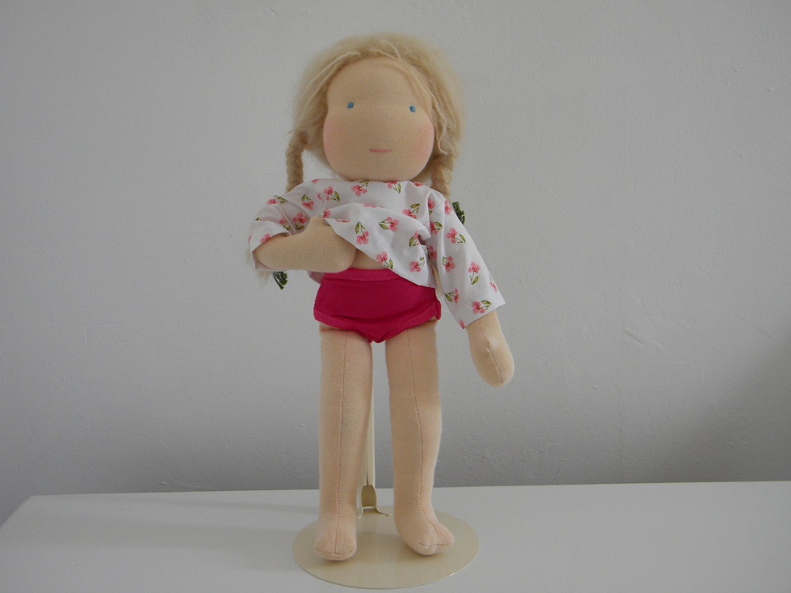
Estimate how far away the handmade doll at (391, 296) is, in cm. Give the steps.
Edges: (329, 49), (441, 552)
Real span ≈ 40.1 cm
Span in the image = sqrt((441 - 329)^2 + (552 - 49)^2) = 515 px
Focal length ≈ 940 px
Depth = focal length * real span / span in the image = 940 * 40.1 / 515 = 73.2 cm
